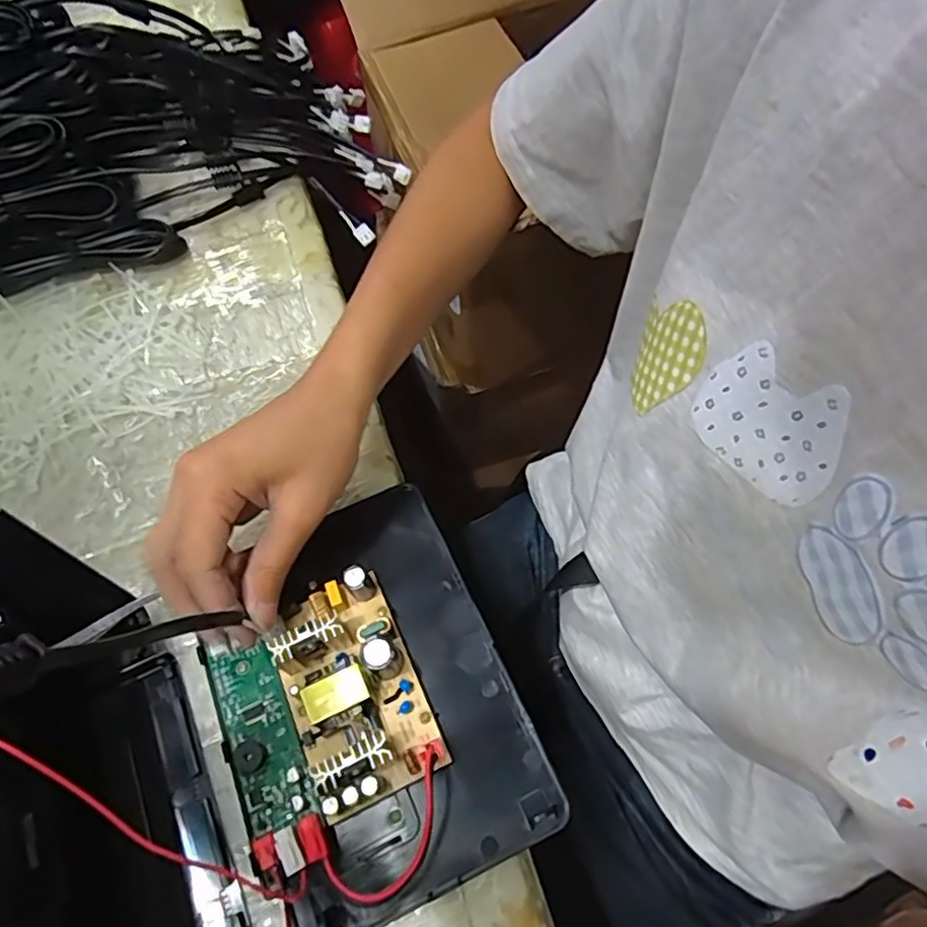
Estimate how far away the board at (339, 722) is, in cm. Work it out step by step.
Edges: (200, 642), (298, 873)
Real size ≈ 11.4 cm
Size in the image = √((298 - 200)² + (873 - 642)²) = 251 px
Focal length ≈ 640 px
Depth = focal length × real size / size in the image = 640 × 11.4 / 251 = 29.1 cm
